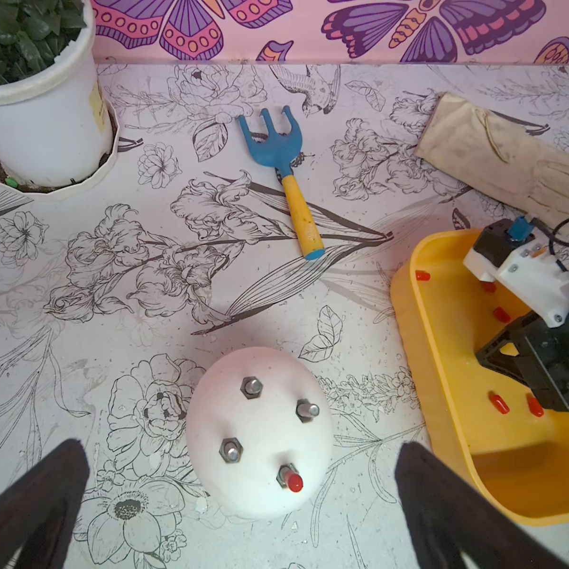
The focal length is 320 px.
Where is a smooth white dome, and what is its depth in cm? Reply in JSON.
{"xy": [261, 497], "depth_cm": 20.8}
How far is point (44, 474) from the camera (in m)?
0.077
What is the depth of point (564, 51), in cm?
55.2
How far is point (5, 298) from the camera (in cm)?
33.9
